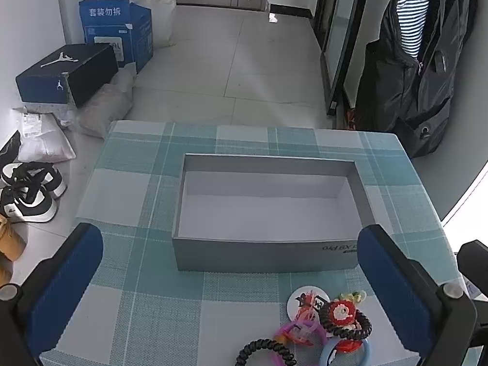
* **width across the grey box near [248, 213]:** 11.4 centimetres
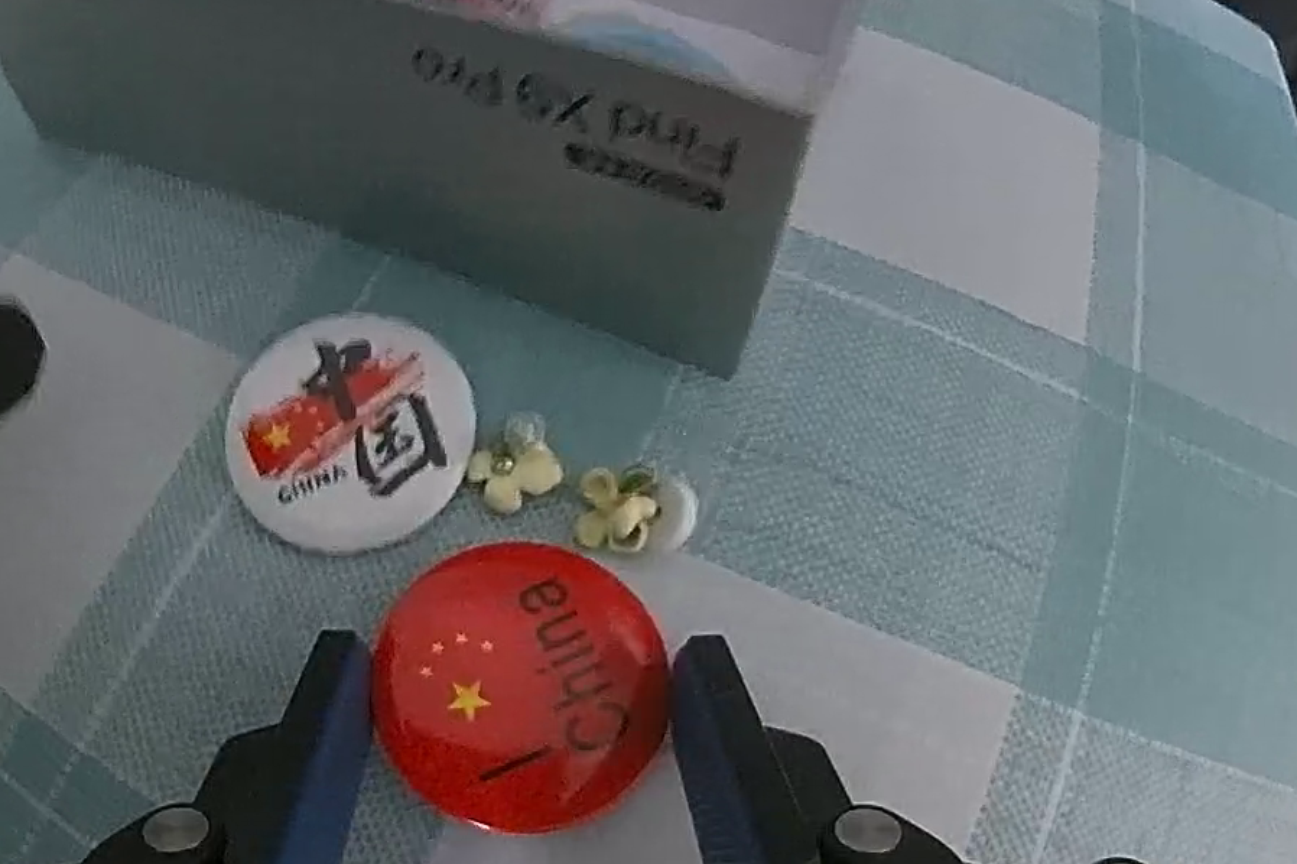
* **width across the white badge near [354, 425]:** 4.2 centimetres
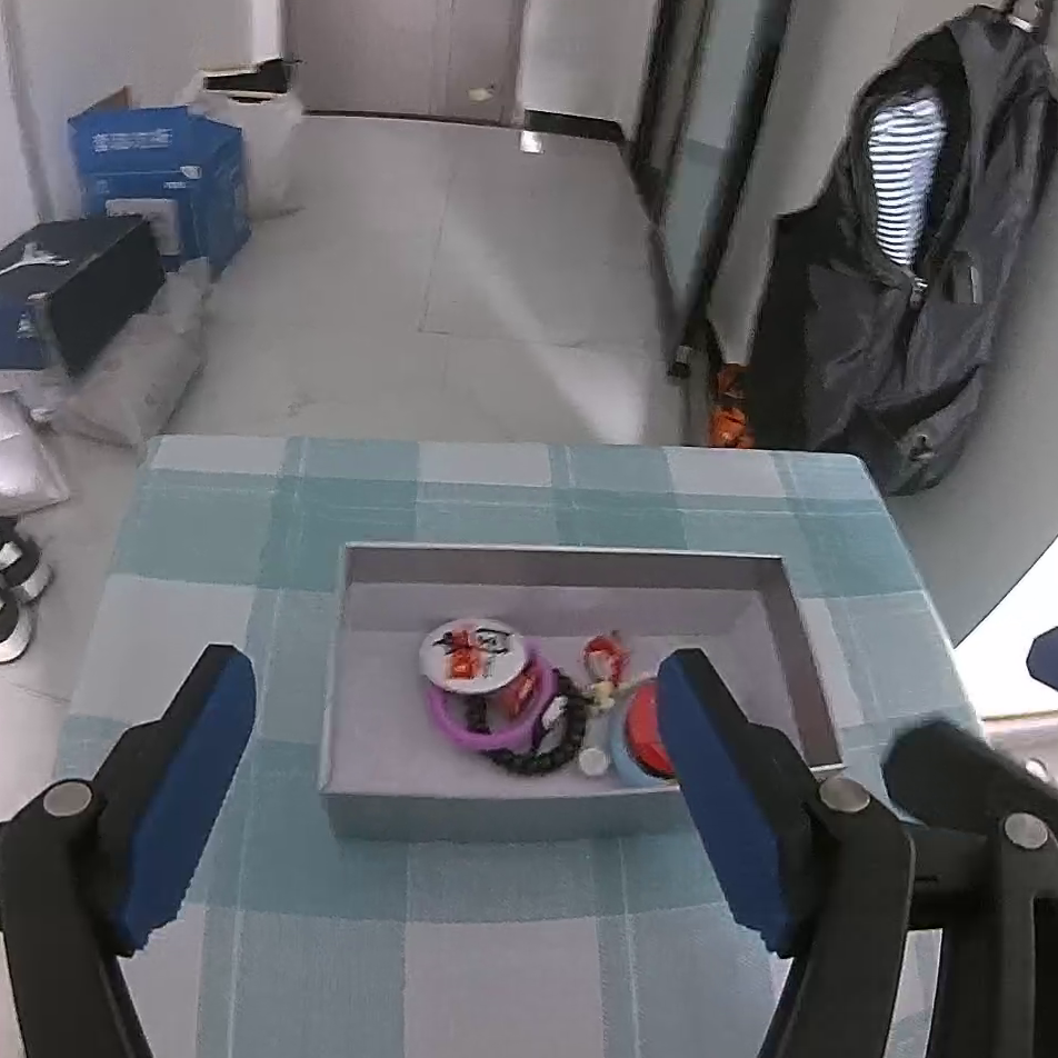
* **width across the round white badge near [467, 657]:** 4.2 centimetres
